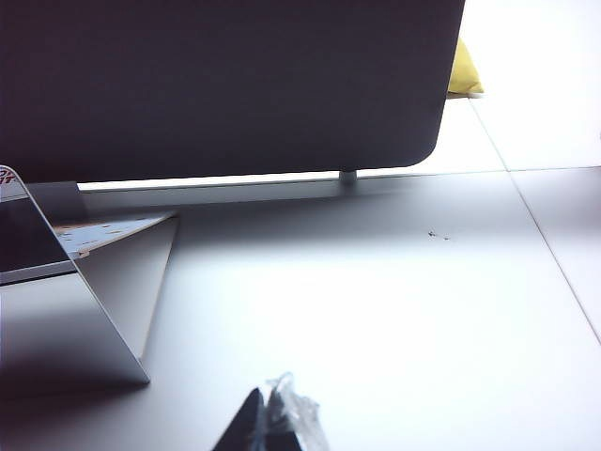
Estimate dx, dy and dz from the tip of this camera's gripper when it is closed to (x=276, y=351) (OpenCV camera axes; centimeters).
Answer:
(-1.8, 8.0, 29.7)

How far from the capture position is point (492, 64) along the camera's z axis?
2.559ft

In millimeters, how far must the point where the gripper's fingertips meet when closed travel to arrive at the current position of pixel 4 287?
251

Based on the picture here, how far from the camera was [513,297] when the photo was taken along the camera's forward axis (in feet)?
1.386

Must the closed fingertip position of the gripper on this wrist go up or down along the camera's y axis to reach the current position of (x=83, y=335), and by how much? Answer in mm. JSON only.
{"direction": "down", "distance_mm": 45}

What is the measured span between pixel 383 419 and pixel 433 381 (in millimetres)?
56

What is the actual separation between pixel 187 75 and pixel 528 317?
1.332ft

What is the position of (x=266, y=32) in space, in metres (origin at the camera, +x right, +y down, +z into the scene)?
(-0.037, -0.180, 0.402)

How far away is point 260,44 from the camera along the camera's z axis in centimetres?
40.9

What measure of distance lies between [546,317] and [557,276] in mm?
55

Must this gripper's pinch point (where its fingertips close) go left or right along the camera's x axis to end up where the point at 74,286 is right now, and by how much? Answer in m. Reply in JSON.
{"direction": "left", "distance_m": 0.141}

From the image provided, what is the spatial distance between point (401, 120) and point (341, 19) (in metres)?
0.134

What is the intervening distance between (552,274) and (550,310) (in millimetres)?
46

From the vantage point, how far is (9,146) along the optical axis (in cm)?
48.3

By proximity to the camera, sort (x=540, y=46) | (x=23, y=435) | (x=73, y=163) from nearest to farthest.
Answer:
(x=23, y=435) < (x=73, y=163) < (x=540, y=46)

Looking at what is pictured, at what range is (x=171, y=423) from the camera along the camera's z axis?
1.153 ft

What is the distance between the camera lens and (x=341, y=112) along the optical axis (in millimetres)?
467

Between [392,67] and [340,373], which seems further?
[392,67]

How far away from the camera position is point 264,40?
1.336 feet

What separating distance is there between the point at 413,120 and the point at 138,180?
361mm

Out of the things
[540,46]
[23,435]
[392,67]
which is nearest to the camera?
[23,435]

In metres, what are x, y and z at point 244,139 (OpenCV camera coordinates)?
(-0.070, -0.097, 0.488)

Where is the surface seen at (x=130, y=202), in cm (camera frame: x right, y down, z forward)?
(-22.8, -2.8, 55.4)

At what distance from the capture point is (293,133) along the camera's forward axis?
1.589 feet

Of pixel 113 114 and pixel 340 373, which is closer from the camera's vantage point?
pixel 340 373

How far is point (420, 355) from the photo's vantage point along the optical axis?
38.3 centimetres

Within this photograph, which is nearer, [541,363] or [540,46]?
[541,363]
